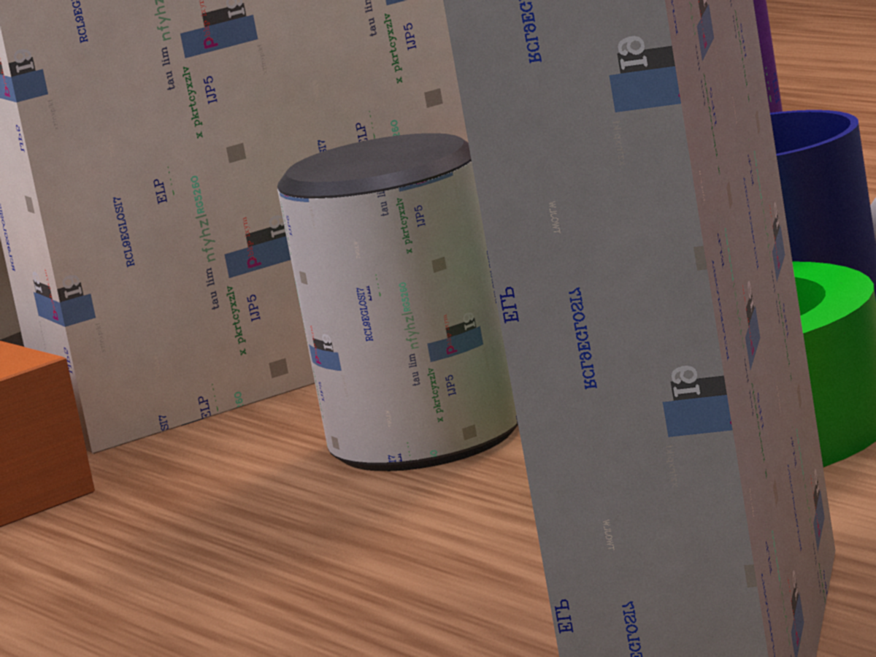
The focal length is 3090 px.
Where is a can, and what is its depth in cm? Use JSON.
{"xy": [398, 301], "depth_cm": 110.2}
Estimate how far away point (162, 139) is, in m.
1.207
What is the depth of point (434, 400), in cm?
111.2
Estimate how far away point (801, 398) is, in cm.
92.3
